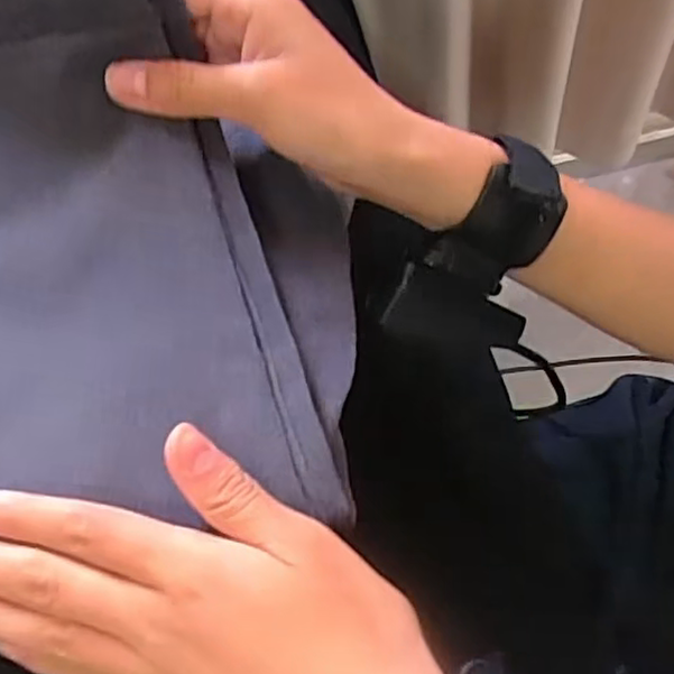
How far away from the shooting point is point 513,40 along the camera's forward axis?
99.1 centimetres

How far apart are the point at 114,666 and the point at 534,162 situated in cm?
22.2

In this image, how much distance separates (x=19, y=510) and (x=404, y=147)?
0.571 ft

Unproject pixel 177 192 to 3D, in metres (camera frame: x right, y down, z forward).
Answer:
(-0.056, -0.052, 0.265)

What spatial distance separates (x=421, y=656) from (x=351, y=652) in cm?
2.1

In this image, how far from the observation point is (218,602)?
0.685 ft

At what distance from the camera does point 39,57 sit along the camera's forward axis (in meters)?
0.259

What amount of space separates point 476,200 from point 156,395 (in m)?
0.139

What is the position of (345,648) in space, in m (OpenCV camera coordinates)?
(0.003, 0.082, 0.201)

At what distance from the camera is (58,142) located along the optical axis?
27.0cm

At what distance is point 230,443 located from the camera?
9.40 inches

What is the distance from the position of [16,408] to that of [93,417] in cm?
2.5

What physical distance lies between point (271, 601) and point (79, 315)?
0.118 metres

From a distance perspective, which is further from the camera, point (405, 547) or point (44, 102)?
point (405, 547)

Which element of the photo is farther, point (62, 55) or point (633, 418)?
point (633, 418)

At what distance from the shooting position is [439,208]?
11.25 inches

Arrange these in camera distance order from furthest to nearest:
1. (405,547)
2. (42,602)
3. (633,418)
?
(633,418) > (405,547) > (42,602)

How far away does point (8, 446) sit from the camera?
0.245 metres

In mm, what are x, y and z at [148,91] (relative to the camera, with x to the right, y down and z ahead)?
(-66, -87, 263)

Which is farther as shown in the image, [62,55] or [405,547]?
[405,547]

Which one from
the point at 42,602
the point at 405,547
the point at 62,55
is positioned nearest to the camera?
the point at 42,602

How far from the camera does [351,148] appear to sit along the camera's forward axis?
267 mm

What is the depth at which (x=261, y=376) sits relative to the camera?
24.7cm
